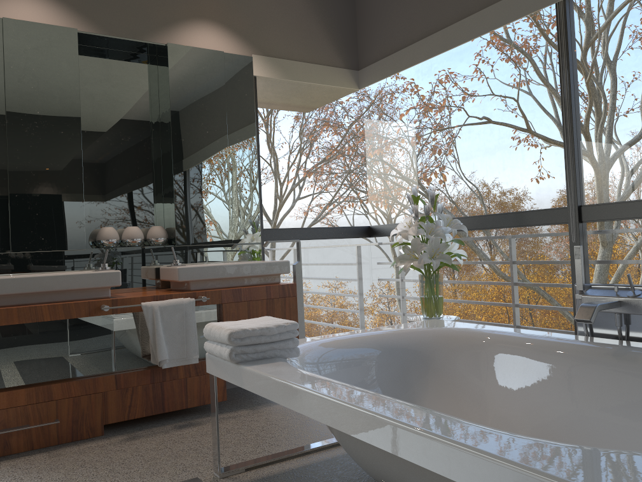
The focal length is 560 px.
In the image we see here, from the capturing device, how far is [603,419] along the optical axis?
2.03 metres

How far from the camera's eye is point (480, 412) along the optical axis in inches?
96.5

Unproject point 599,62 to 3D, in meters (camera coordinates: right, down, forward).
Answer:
(2.28, -1.46, 4.61)

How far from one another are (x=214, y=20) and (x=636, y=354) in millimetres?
3265

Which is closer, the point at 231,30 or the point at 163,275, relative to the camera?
the point at 163,275

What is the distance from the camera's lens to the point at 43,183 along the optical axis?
10.7ft

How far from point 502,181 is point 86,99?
373 centimetres

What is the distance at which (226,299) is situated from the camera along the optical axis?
11.0ft

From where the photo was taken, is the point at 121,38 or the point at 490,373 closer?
the point at 490,373

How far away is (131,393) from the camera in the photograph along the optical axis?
3037 millimetres

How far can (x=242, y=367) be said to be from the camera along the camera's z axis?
208cm

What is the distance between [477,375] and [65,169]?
2552 mm

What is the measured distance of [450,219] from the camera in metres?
3.28

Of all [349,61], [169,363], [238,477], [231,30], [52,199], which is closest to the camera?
[238,477]

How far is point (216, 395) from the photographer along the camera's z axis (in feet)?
7.64

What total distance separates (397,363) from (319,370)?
1.46 feet

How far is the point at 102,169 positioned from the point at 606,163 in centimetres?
1425

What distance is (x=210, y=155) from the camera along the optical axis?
380cm

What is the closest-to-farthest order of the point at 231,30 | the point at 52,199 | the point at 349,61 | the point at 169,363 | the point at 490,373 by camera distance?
the point at 490,373, the point at 169,363, the point at 52,199, the point at 231,30, the point at 349,61

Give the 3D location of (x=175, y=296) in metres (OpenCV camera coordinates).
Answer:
(-0.82, 0.31, 3.19)

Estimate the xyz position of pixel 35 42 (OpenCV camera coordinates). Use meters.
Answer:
(-1.65, -1.15, 3.25)

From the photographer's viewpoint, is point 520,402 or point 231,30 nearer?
point 520,402

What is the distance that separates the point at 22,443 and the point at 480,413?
2176mm
